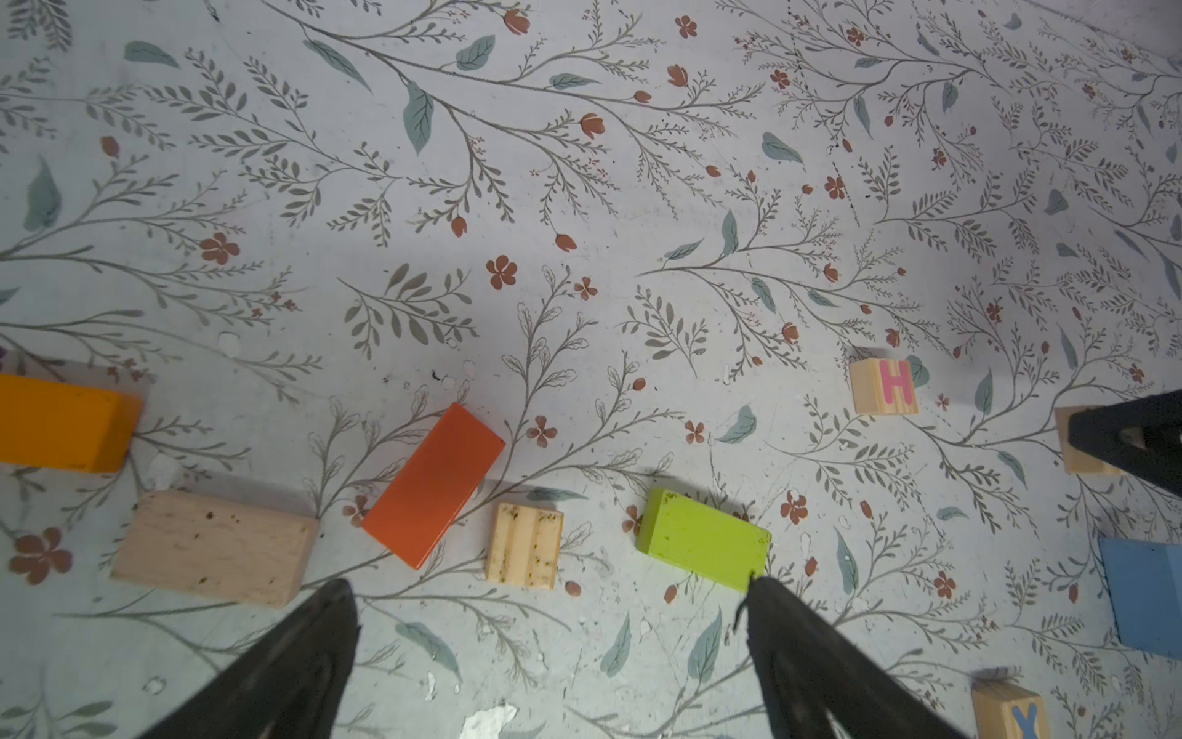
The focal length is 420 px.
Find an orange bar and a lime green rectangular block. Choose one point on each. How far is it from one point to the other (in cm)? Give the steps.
Orange bar: at (441, 475), depth ≈ 17.8 cm
Lime green rectangular block: at (691, 534), depth ≈ 19.7 cm
Offset across the image ≈ 11.7 cm
Depth offset = 19.7 - 17.8 = 1.9 cm
Straight-line distance = √(offset across the image² + depth offset²) = √(11.7² + 1.9²) = 11.9 cm
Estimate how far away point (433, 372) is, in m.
0.200
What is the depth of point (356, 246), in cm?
20.3
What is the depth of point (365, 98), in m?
0.220
